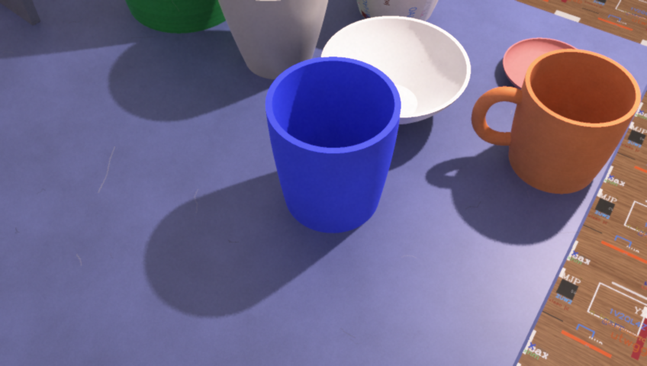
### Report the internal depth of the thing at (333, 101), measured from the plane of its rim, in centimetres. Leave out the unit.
8.6

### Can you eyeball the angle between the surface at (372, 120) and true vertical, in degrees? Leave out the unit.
5

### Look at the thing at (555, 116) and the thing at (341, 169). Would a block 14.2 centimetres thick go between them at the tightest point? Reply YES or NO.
NO.

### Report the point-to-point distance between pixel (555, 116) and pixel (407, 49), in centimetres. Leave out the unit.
15.5

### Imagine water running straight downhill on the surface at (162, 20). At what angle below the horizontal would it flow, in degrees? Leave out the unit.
82

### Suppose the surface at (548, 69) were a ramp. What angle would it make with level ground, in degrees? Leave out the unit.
90

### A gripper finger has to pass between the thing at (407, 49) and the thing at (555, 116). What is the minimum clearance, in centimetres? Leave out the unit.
1.5

